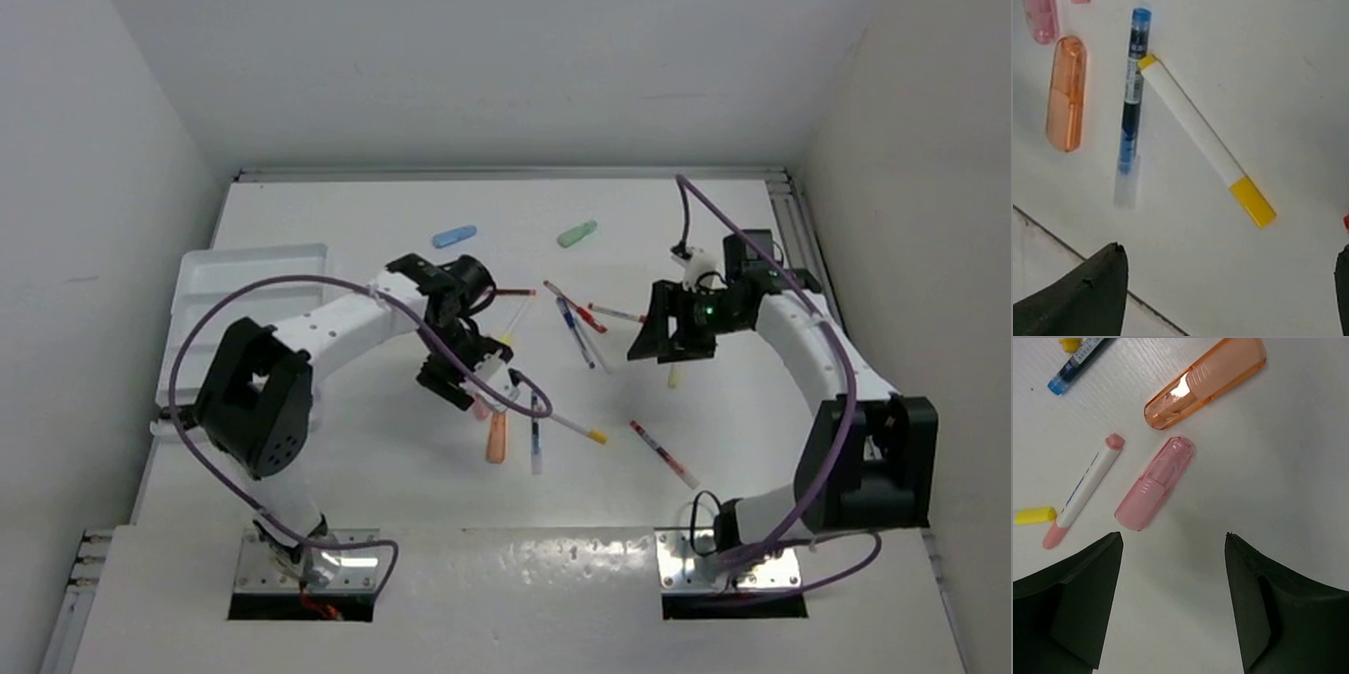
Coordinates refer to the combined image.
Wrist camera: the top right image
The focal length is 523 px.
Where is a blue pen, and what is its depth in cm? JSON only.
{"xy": [1131, 101], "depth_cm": 32.5}
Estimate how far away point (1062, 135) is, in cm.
37.4
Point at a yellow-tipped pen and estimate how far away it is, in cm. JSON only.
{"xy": [1211, 143], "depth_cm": 30.5}
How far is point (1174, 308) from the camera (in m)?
0.390
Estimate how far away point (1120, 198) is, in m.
0.377
